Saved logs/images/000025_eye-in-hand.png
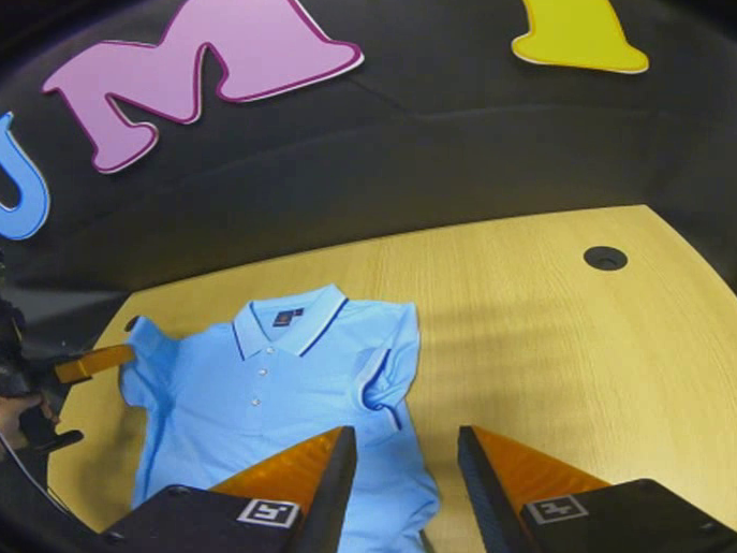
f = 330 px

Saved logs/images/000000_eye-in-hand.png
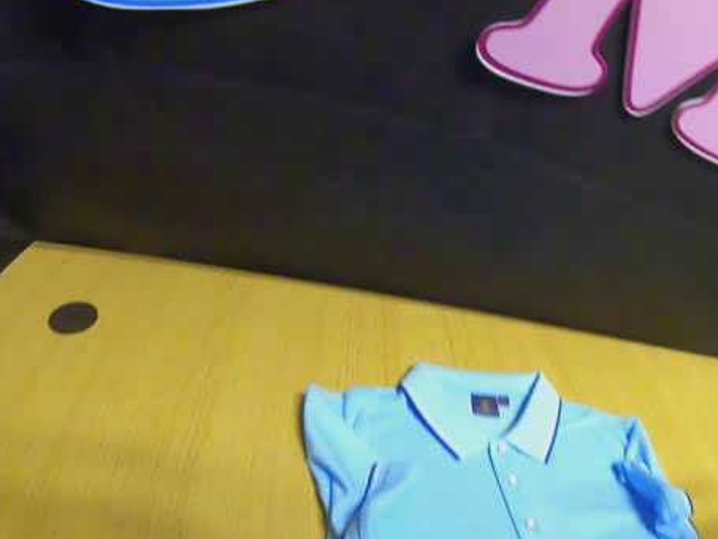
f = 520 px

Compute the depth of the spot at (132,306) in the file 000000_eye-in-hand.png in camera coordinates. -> approximately 51.8 centimeters
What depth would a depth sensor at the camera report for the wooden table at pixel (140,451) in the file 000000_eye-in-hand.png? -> approximately 35.4 centimeters
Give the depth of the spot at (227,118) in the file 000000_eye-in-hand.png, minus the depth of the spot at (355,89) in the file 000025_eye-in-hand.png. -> 13.5 centimeters
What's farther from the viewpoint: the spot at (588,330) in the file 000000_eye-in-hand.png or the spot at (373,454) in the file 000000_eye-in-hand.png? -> the spot at (588,330) in the file 000000_eye-in-hand.png
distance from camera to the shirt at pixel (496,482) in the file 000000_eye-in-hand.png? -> approximately 38.2 centimeters
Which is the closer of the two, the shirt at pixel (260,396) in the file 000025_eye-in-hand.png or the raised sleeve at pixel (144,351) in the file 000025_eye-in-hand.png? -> the shirt
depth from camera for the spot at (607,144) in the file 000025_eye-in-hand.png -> approximately 31.5 centimeters
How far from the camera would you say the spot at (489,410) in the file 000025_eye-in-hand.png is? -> approximately 26.0 centimeters
